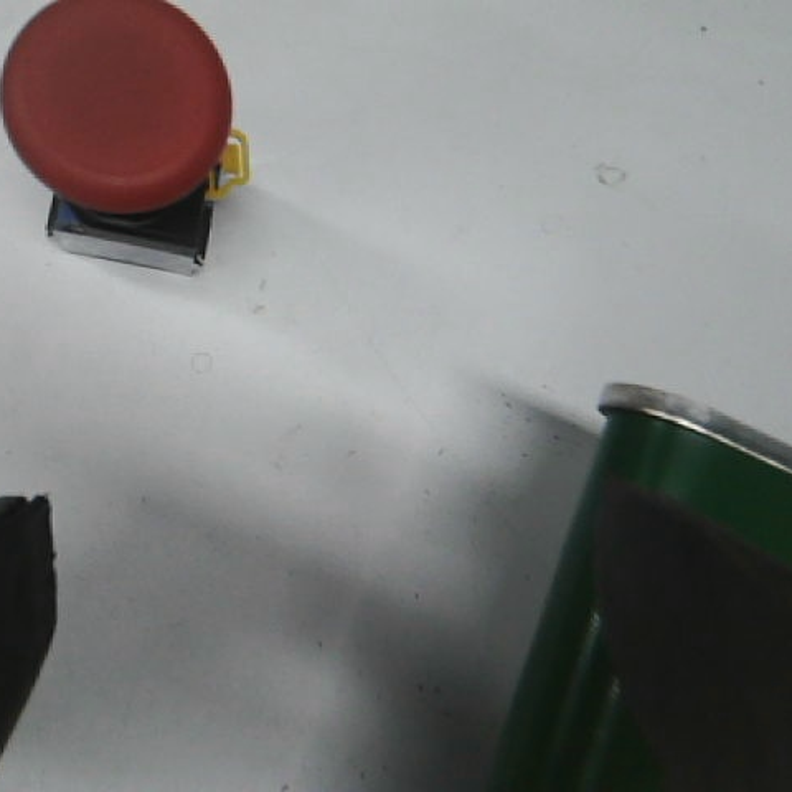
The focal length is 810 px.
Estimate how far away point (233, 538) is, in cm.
20.5
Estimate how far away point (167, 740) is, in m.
0.197
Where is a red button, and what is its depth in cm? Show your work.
Pixel: (114, 91)
Edge pixels: (2, 107), (230, 107)
Span in the image = 230 - 2 = 228 px
Actual span ≈ 3.7 cm
Depth = focal length × actual span / span in the image = 810 × 3.7 / 228 = 13.1 cm
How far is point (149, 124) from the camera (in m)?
0.136
